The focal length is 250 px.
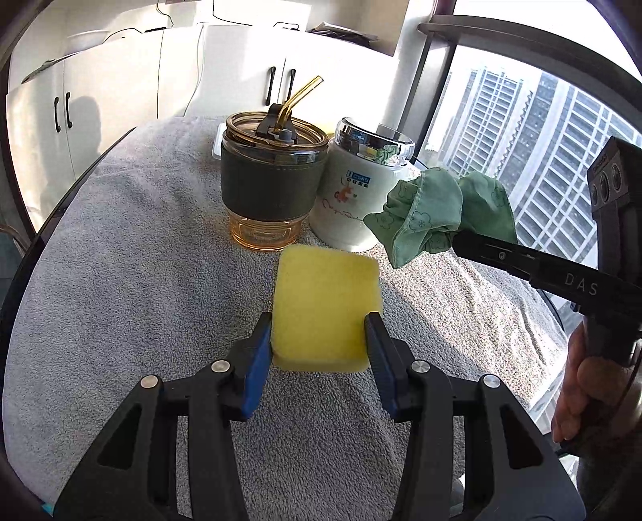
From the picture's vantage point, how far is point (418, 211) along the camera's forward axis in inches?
4.96

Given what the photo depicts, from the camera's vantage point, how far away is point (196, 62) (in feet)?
1.583

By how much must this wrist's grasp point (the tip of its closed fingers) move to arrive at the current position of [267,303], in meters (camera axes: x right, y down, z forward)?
(-0.040, 0.002, 0.056)

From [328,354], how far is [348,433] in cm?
7.3

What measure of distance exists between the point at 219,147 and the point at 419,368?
1.193 ft

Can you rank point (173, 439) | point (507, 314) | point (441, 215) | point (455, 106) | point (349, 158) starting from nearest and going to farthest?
point (173, 439) → point (441, 215) → point (349, 158) → point (507, 314) → point (455, 106)

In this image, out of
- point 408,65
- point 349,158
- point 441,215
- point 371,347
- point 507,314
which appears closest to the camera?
point 371,347

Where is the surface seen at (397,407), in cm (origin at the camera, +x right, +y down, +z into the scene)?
(2.5, 4.8, 6.4)

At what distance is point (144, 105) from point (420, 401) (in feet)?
2.864

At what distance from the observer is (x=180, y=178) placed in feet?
0.951

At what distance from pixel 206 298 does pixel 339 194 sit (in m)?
0.142

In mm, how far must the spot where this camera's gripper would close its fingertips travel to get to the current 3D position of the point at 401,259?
57

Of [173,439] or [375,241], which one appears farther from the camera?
[375,241]

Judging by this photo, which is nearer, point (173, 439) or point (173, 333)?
point (173, 439)

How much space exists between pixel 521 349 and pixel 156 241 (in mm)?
412

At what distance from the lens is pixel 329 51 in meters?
0.572

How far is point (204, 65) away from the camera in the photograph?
0.498m

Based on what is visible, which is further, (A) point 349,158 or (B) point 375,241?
(B) point 375,241

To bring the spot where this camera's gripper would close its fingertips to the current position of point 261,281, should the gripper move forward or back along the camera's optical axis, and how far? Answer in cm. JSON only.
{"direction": "forward", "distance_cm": 7.1}

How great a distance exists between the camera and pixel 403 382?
7.1 centimetres

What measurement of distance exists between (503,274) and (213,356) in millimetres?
382

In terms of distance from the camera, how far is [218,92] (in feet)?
1.891

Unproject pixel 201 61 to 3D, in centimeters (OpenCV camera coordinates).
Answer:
(-33.6, -55.8, 48.6)

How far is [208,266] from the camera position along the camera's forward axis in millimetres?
199

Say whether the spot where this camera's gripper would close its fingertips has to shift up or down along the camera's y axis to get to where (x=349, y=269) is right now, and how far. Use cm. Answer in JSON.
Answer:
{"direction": "up", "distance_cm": 2.8}

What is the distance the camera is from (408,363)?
80 mm

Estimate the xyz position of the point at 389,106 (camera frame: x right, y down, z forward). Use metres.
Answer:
(0.257, -0.548, 0.761)
